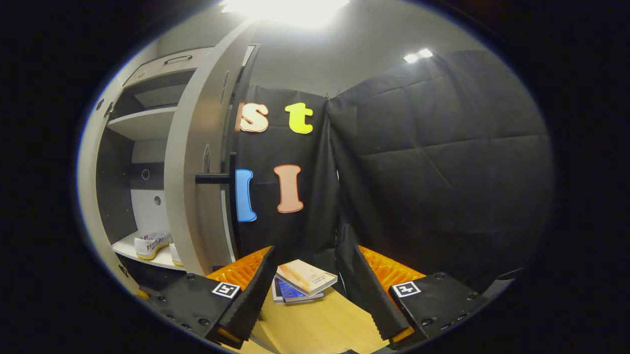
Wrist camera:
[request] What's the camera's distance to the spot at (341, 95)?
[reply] About 104.1 cm
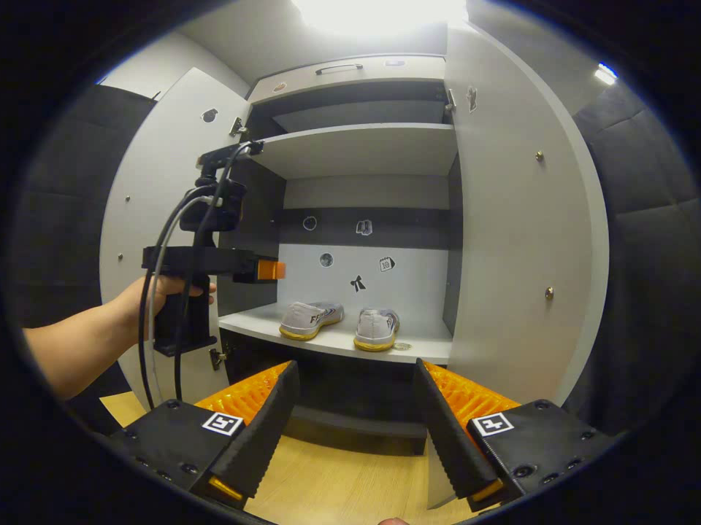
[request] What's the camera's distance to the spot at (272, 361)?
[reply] About 58.4 cm
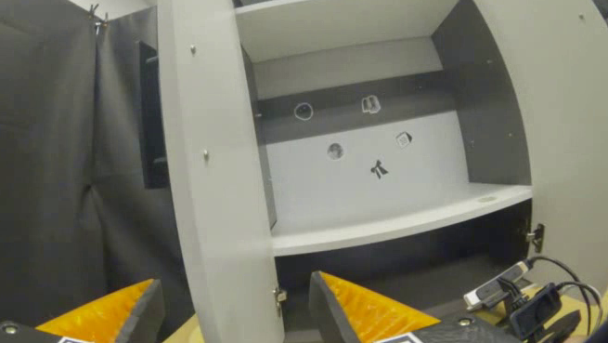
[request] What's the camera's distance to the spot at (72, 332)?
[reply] About 7.0 cm
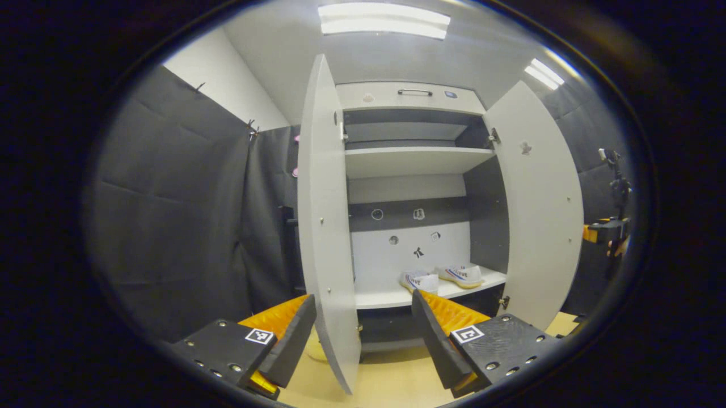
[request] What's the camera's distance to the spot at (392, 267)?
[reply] About 70.3 cm
